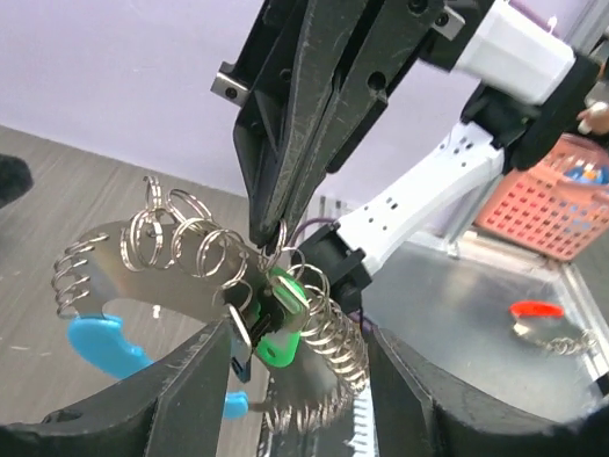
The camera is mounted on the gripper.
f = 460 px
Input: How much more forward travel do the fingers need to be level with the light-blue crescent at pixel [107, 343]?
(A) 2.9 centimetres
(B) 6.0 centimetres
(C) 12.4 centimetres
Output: A
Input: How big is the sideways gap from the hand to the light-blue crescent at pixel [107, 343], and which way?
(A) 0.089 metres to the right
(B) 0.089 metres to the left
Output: B
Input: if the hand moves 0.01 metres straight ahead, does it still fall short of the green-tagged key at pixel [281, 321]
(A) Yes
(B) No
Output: A
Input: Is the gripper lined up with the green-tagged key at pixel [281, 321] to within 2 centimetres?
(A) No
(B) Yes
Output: A
